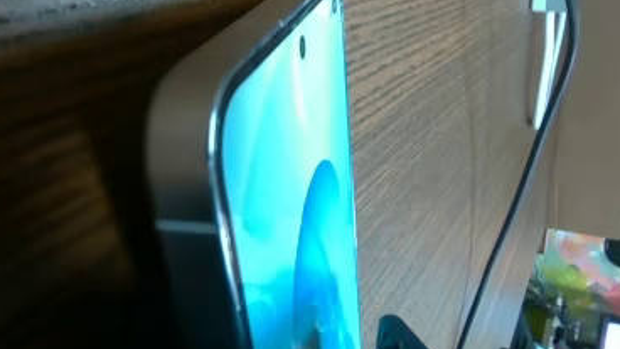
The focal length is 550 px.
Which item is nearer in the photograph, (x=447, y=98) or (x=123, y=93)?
(x=123, y=93)

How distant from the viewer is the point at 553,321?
2.283m

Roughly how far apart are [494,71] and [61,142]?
0.893ft

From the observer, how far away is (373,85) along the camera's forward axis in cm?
14.8

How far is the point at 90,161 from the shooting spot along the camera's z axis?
0.227ft

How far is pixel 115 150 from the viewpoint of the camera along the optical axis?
0.072 meters

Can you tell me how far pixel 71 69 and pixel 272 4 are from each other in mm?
31

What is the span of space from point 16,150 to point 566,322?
2634mm

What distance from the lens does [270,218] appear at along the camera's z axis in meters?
0.065

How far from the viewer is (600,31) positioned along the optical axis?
0.713 meters

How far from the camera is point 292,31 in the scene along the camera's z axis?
72 mm

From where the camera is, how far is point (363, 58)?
0.140 metres

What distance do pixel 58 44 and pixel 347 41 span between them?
0.259ft

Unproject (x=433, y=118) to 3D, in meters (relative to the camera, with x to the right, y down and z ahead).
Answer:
(0.046, -0.021, 0.205)

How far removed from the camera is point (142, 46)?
0.074 m

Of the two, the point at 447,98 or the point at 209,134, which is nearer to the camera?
the point at 209,134

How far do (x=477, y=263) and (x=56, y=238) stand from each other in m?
0.307

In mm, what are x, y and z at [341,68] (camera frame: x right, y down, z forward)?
(6, -19, 98)

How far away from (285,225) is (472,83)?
0.671 ft

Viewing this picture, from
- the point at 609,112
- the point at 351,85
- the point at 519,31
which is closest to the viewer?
the point at 351,85

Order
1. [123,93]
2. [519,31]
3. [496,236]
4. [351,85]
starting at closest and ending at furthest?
[123,93]
[351,85]
[519,31]
[496,236]

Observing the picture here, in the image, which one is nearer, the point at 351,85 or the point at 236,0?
the point at 236,0

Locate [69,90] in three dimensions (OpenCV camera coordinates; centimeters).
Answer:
(-2.9, -1.0, 6.5)
